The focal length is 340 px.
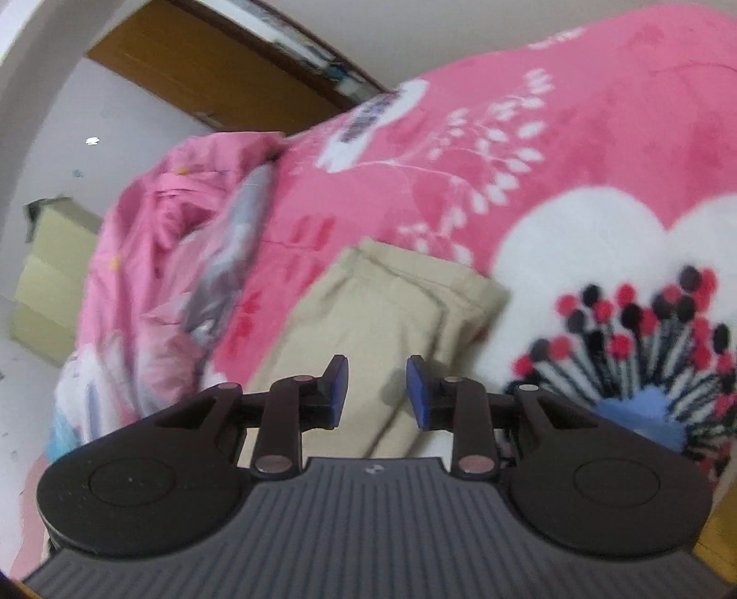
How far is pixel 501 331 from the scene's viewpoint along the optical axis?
0.16m

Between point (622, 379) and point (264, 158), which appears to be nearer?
point (622, 379)

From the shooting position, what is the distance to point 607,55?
161 mm

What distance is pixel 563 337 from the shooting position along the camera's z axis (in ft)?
0.43

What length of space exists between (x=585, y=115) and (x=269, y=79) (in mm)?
2597

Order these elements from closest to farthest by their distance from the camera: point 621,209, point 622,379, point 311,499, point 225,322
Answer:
point 311,499 < point 622,379 < point 621,209 < point 225,322

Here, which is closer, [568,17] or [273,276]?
[273,276]

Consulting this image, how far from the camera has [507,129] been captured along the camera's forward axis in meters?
0.22

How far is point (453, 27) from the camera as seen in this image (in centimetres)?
101.8

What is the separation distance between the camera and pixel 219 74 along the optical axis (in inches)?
74.62

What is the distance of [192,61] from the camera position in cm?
176.8

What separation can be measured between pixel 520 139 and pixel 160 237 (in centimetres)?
86.5

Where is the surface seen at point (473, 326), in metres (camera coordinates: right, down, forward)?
(0.048, 0.021, 0.162)

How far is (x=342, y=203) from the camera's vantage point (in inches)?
15.85

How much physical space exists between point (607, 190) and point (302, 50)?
297.3cm

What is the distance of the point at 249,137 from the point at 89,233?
5.678 ft

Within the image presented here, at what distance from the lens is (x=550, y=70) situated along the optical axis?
0.682ft

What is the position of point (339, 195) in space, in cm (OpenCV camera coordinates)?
(-4.4, -10.9, 42.2)

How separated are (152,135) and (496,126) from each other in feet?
8.51

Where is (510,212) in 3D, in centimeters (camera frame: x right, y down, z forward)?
(7.9, -4.1, 18.9)

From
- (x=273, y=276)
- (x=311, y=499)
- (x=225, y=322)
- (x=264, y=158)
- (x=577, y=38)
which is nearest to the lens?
(x=311, y=499)

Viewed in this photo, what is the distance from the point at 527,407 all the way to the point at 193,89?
8.129 feet

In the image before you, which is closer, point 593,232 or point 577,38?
point 593,232
